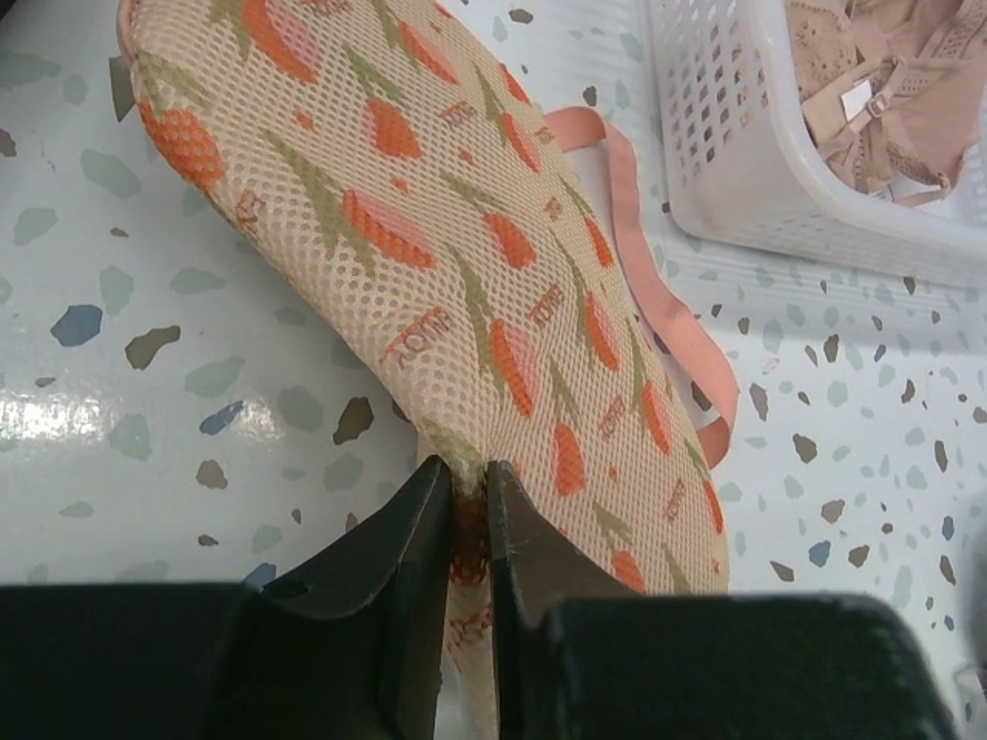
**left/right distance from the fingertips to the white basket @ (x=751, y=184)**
right 11.1 cm

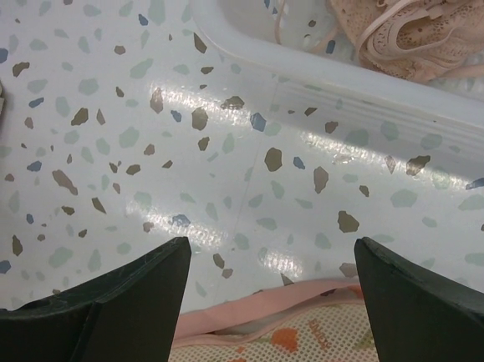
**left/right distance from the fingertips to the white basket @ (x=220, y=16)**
left 2.5 cm

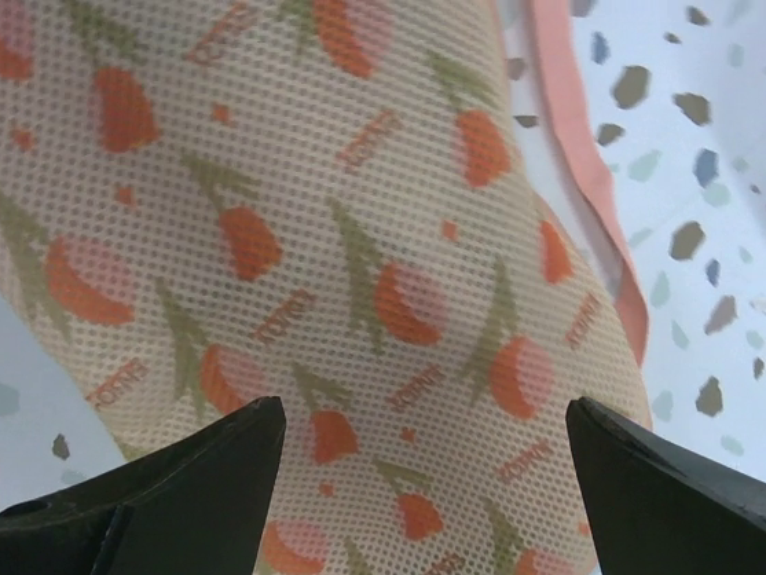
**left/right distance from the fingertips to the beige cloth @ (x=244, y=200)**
left 5.2 cm

